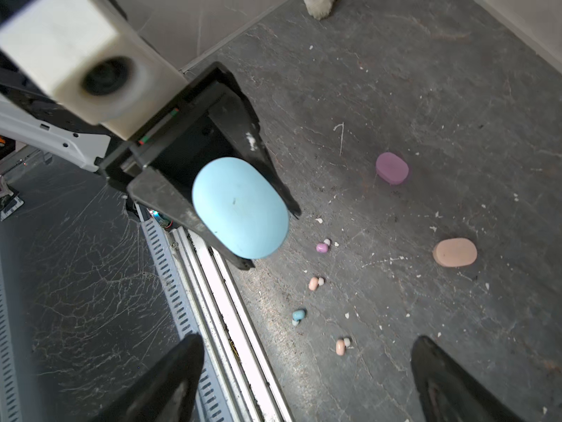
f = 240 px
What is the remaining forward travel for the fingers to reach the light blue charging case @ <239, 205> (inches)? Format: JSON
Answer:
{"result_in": 2.1}
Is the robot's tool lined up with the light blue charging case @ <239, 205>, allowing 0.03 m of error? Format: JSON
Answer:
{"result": false}
